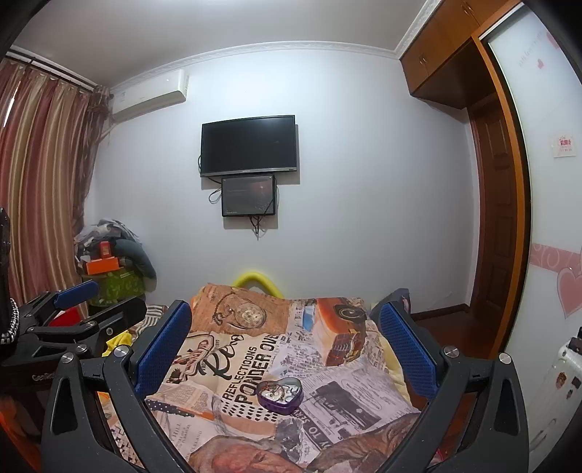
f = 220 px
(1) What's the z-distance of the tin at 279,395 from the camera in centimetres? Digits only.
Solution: 40
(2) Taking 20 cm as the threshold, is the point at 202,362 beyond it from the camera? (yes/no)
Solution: Yes
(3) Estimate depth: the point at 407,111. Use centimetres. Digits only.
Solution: 151
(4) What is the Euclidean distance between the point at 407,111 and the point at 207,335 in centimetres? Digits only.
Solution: 214
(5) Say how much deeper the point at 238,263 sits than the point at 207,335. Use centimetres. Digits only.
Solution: 98
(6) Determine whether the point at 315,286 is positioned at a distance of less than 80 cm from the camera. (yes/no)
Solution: No
